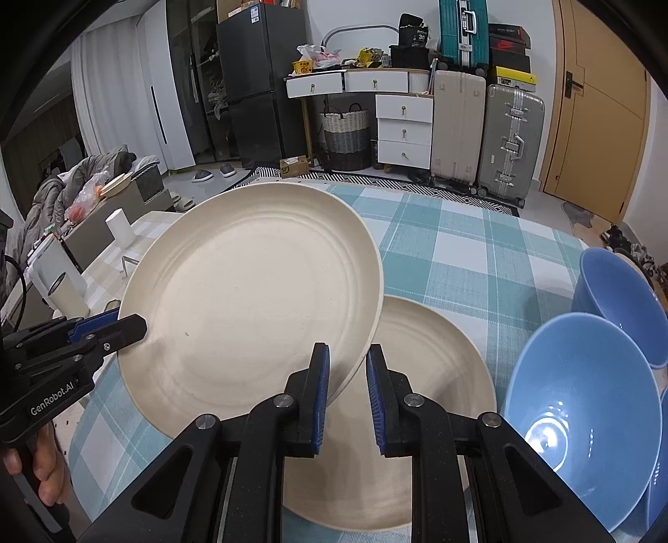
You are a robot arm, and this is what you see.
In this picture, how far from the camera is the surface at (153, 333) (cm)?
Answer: 16.7
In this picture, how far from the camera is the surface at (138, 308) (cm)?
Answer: 16.7
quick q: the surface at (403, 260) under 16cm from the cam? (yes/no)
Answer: no
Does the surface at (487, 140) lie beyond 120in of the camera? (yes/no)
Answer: no
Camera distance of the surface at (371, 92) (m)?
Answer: 1.481
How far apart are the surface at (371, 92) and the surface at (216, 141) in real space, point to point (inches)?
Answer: 67.7
